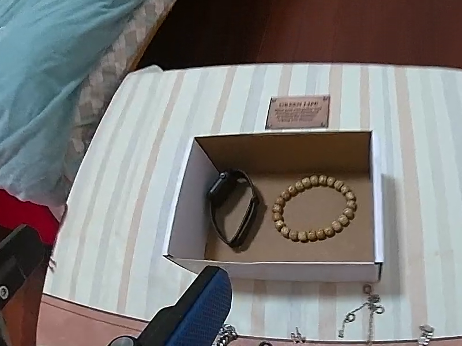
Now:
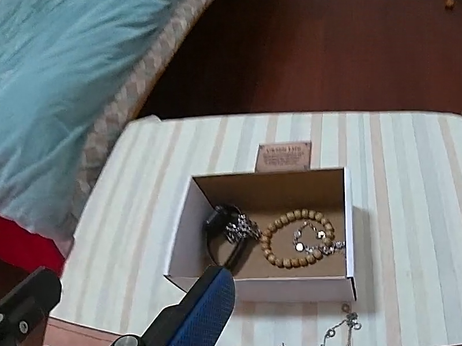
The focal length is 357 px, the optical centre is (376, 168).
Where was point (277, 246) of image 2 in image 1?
[291, 217]
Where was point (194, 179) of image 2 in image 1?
[197, 140]
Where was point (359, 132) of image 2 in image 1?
[383, 88]
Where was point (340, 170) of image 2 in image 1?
[366, 134]
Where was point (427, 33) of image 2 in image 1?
out of view
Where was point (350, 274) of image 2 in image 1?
[379, 258]
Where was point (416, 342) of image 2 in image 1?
[442, 329]
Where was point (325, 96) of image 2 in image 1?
[337, 44]
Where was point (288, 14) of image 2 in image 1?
out of view
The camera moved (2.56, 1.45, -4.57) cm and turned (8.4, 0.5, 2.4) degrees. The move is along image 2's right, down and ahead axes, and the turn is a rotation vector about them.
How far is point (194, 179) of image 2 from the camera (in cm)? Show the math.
In image 1: (197, 140)
Lens distortion: too large to triangulate
Depth ≈ 35.5 cm
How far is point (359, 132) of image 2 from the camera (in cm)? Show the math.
In image 1: (383, 88)
Lens distortion: small
Corrected for the turn = (383, 88) rotated by (-8.4, -0.5, -2.4) degrees = (378, 141)
Shift in x = 378 − 359 = 19 px
Pixels from centre = 378 − 376 = 2 px
Depth = (focal length × move right − pixels from centre × move ahead) / shift = (357 × 2.56 − 2 × (-4.57)) / 19 = (913.92 − (-9.14)) / 19 = 923.06 / 19 = 48.6 cm
